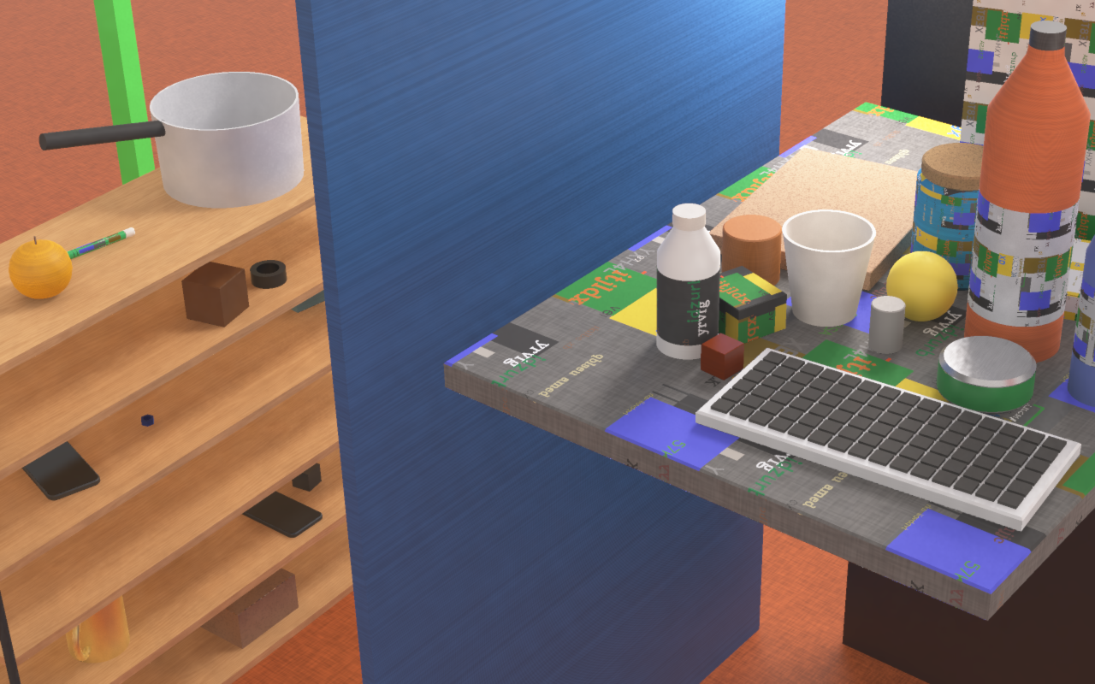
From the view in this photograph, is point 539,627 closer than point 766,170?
No

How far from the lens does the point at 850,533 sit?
1499 mm

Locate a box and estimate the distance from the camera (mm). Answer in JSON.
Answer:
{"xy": [749, 306], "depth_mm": 1740}

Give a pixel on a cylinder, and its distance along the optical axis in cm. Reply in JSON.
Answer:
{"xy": [753, 245], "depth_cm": 181.6}

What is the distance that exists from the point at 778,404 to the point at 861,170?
0.48m

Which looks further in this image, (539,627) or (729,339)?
(539,627)

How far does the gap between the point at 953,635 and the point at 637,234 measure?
0.81 meters

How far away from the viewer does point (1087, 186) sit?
1877 mm

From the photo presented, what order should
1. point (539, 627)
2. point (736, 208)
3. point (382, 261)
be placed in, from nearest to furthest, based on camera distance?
point (382, 261) < point (736, 208) < point (539, 627)

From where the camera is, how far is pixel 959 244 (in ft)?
5.91

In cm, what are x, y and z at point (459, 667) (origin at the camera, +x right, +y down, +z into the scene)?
(-10.2, 37.7, 215.9)

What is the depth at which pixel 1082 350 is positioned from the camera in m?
1.63

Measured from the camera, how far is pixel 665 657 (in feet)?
8.39

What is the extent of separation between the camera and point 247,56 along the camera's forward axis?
15.668 feet

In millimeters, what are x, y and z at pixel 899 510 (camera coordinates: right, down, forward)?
(288, 138, 1522)

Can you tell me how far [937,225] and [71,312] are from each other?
3.490 feet

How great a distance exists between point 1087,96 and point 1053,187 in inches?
9.94

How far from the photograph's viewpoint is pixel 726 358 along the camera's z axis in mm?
1691

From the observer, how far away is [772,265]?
1.83 metres
